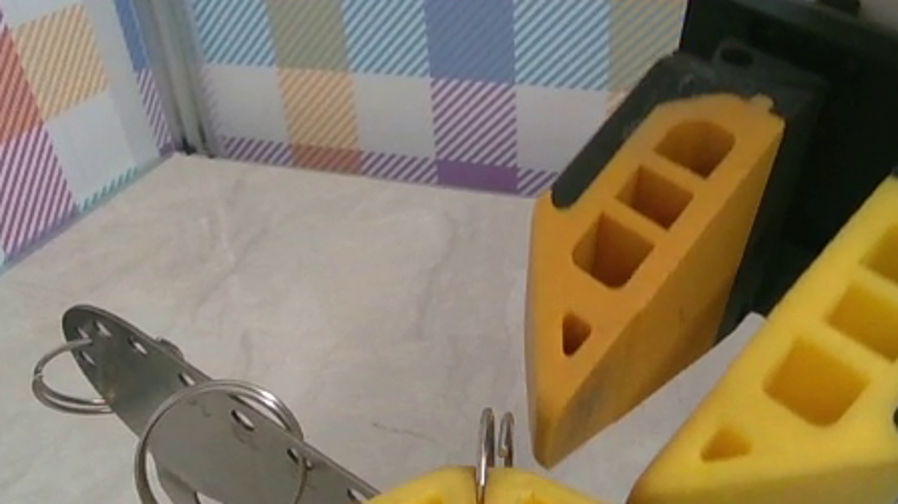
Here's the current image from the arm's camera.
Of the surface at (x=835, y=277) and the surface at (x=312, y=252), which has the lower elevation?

It's the surface at (x=312, y=252).

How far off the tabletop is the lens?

It's 34.7 centimetres up.

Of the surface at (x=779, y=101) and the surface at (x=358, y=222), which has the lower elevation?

It's the surface at (x=358, y=222).

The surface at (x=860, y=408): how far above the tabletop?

It's 27.3 centimetres up.

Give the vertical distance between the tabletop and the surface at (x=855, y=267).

It's 28.3 centimetres up.

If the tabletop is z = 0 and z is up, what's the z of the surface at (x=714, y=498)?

It's 26.4 centimetres up.

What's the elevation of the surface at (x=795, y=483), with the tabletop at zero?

It's 26.6 centimetres up.

